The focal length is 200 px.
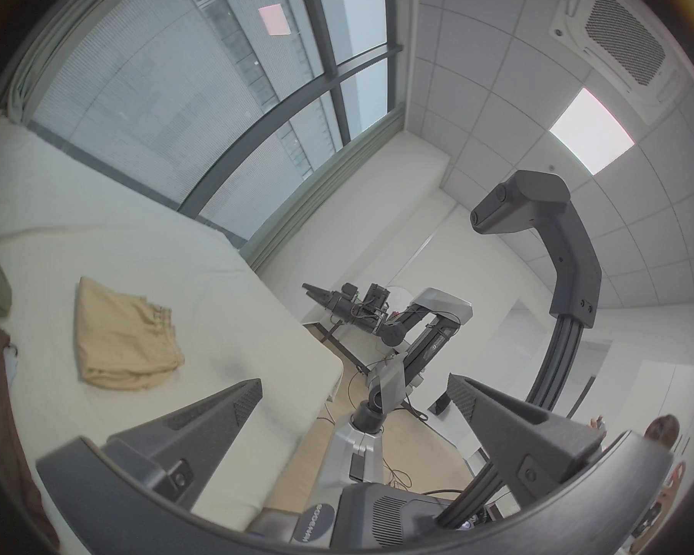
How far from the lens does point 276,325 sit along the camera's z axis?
1017mm

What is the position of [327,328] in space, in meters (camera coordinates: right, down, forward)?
(-0.289, 0.745, 2.848)

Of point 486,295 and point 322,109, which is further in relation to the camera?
point 486,295

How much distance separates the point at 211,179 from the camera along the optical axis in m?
1.197

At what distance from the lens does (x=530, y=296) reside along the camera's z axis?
2507 mm

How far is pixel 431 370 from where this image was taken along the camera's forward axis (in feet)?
8.537

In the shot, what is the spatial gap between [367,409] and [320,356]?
27.57 inches

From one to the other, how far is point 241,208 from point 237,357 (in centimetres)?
147.1

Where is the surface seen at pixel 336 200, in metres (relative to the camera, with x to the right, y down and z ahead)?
(-0.123, -0.919, 2.310)

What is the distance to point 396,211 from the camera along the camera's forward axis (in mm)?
2259

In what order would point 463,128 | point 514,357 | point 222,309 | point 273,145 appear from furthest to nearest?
point 514,357 > point 463,128 > point 273,145 > point 222,309

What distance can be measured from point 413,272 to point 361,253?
3.352 ft

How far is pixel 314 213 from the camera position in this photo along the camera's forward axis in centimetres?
230.9

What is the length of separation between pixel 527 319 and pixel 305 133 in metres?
4.026

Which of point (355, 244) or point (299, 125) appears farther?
point (355, 244)

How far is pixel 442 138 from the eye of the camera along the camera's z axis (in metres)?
2.100

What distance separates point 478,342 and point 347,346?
77.63 inches

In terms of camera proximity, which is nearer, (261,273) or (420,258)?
(261,273)

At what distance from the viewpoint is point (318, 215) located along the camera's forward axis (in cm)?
230.4

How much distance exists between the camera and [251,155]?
1324 millimetres

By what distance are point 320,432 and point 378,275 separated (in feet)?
6.949

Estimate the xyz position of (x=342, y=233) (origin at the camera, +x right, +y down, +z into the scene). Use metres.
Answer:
(-0.051, -0.501, 2.267)

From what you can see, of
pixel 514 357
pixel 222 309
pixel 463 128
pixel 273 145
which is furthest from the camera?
pixel 514 357
